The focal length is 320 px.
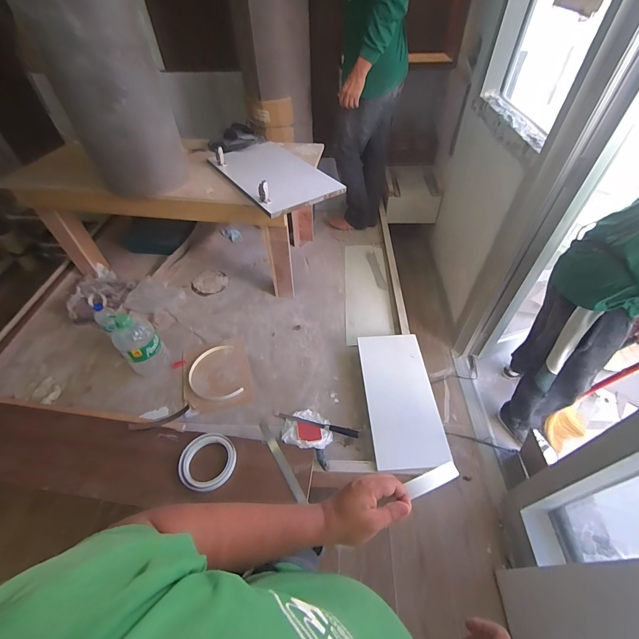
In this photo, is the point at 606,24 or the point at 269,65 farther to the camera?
the point at 269,65

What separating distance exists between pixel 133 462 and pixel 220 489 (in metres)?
0.33

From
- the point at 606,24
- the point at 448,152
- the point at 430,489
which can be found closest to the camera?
the point at 430,489

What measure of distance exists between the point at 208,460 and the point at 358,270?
1160mm

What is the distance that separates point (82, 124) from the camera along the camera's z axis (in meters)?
1.15

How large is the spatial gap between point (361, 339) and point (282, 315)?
0.43 m

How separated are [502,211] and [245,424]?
136.8 centimetres

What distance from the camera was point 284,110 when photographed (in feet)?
5.12

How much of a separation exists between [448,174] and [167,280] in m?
1.76

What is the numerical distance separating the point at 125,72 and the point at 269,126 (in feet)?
2.42

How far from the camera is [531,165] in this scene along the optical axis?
1.14 m

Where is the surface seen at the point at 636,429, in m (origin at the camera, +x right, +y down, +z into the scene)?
(0.755, 0.262, 0.757)

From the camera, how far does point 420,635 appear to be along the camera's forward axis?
1063 mm

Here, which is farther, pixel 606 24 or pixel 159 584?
pixel 606 24

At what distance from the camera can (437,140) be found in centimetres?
216.5

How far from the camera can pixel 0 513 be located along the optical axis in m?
1.37

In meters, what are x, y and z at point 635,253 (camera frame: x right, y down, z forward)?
(0.846, -0.177, 0.852)

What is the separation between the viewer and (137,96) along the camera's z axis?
1.02 metres

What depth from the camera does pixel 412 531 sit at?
4.166ft

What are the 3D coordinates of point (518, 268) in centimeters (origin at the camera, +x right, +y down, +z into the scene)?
(85.1, -21.9, 136.1)

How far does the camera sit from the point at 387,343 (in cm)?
133.1

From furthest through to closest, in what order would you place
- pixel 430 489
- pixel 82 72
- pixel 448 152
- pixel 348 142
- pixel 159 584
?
1. pixel 448 152
2. pixel 348 142
3. pixel 82 72
4. pixel 430 489
5. pixel 159 584

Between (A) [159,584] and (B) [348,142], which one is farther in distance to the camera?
(B) [348,142]
